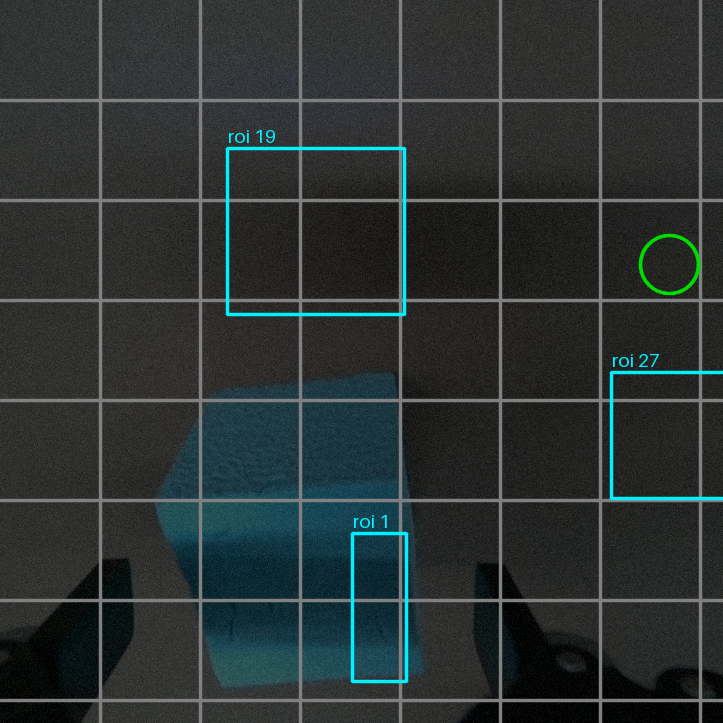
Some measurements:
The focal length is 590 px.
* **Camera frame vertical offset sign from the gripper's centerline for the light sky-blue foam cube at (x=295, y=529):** Up
